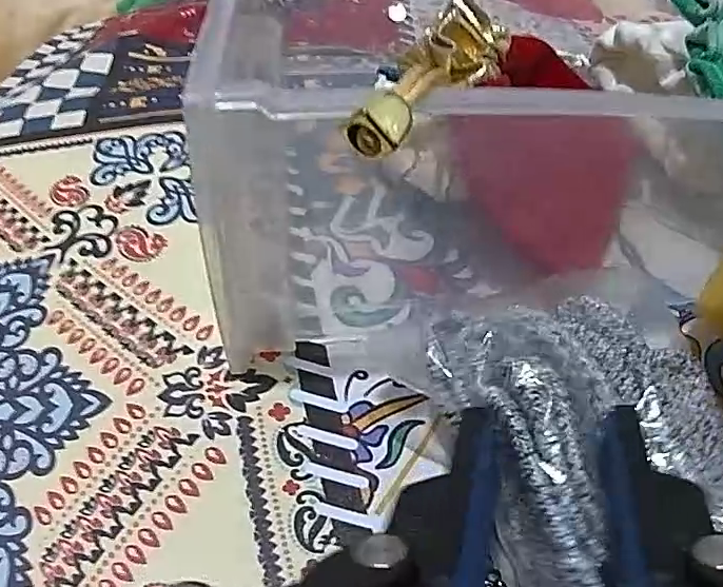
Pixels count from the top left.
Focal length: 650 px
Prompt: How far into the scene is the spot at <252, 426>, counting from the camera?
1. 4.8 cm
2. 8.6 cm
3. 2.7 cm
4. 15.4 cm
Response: 4

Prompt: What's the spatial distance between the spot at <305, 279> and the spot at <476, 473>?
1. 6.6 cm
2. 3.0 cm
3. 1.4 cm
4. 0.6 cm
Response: 1

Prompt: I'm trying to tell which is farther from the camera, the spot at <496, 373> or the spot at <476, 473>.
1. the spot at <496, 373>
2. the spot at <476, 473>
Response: 1

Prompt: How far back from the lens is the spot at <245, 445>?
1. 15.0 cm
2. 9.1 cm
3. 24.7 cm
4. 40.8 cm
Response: 1

